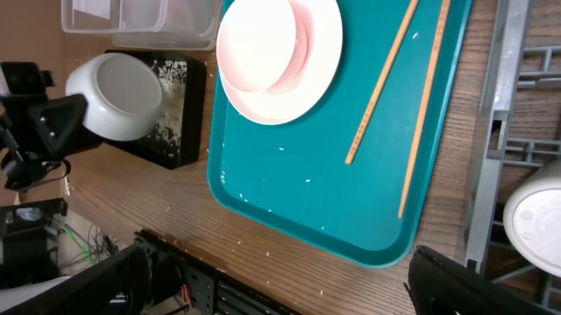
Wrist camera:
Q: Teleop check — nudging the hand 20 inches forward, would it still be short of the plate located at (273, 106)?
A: No.
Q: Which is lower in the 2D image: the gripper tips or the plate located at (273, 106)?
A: The gripper tips.
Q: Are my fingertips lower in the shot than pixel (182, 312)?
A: No.
